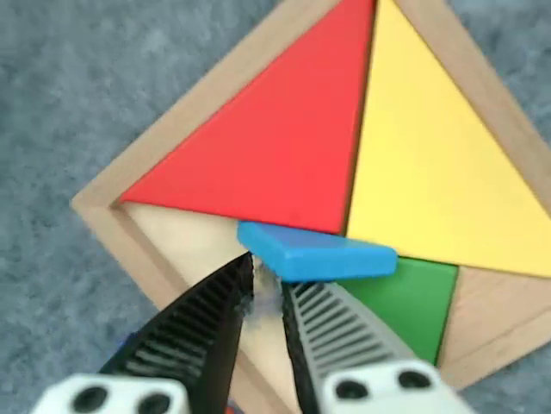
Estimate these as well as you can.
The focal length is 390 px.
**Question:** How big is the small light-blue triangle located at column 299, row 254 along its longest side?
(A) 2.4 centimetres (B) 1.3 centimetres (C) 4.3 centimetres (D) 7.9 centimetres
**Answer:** C

